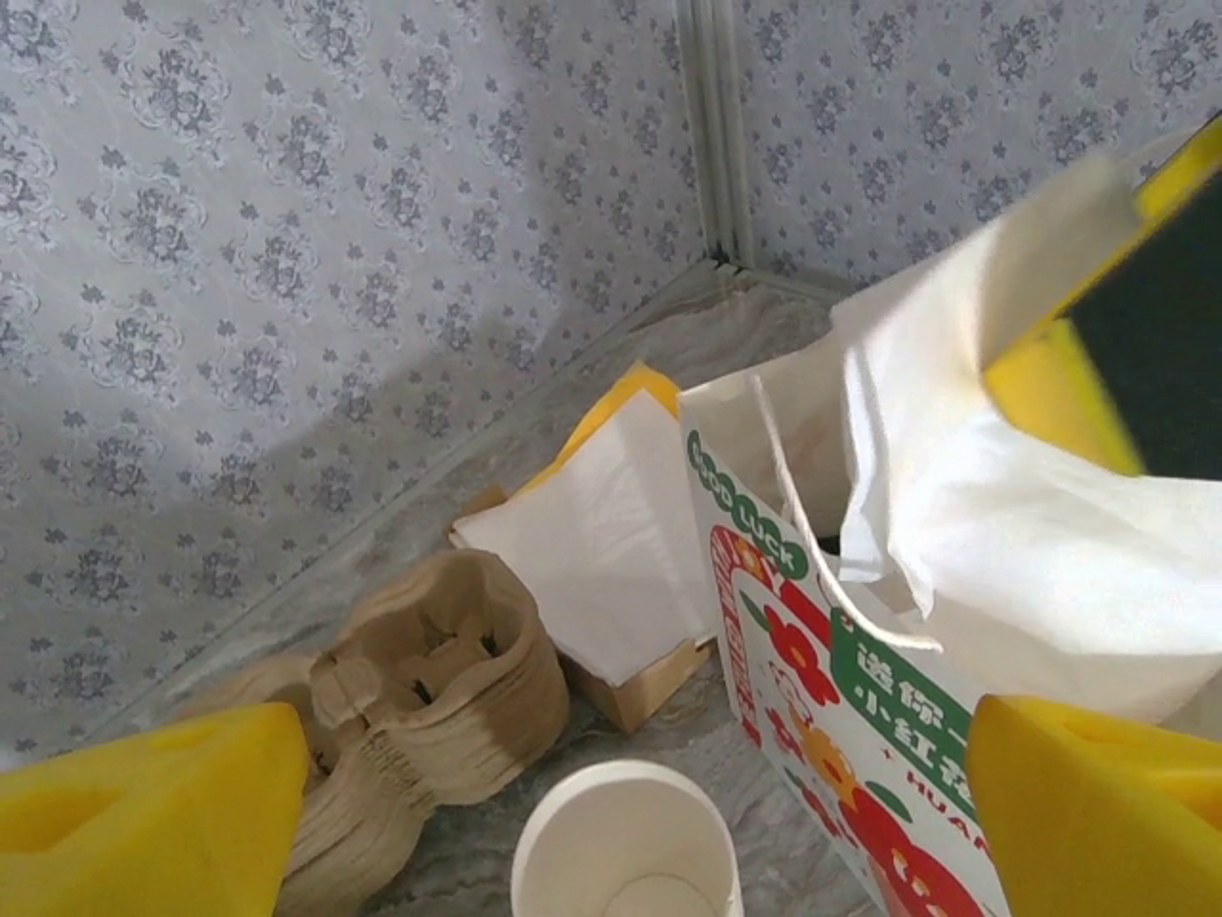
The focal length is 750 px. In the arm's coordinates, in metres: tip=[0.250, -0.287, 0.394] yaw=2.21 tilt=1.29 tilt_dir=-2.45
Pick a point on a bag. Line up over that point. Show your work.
Bag: pixel (842, 650)
Spot straight below the gripper: below the image
Error right in the image: about 0.049 m
Error up in the image: about 0.106 m
Image right, in the arm's axes = (cos(yaw), sin(yaw)) = (cos(2.21), sin(2.21)) = (-0.597, 0.803)
Image up, in the arm's axes = (-sin(yaw), cos(yaw)) = (-0.803, -0.597)
Move = error right * image right + error up * image up = 0.049 * (-0.597, 0.803) + 0.106 * (-0.803, -0.597) = (-0.114, -0.024) m
Goal = tip + move = (0.250, -0.287) + (-0.114, -0.024) = (0.136, -0.311) m
Distance to move = sqrt((-0.114)^2 + (-0.024)^2) = 0.116 m
Lined up already (within 0.02 m)? 0.116 >= 0.02, so no
